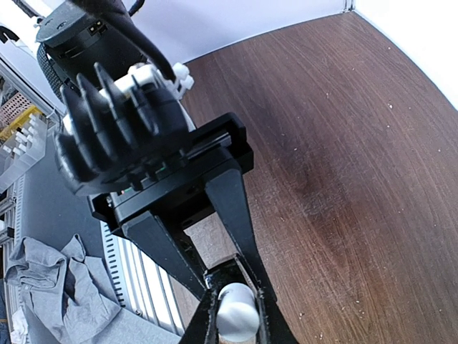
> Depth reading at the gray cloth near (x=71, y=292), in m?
0.368 m.
